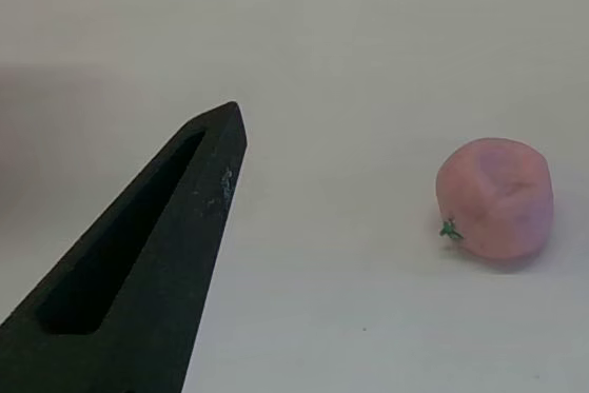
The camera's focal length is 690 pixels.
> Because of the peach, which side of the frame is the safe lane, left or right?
left
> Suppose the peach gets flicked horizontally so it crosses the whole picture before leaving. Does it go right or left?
left
